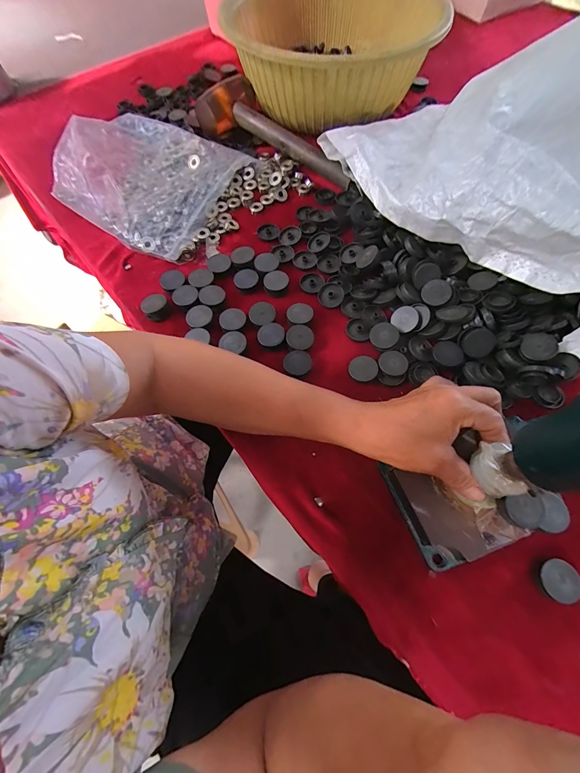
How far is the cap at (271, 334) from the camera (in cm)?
37.5
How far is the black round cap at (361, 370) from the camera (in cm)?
35.4
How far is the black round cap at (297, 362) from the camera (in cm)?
35.5
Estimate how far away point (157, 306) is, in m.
0.39
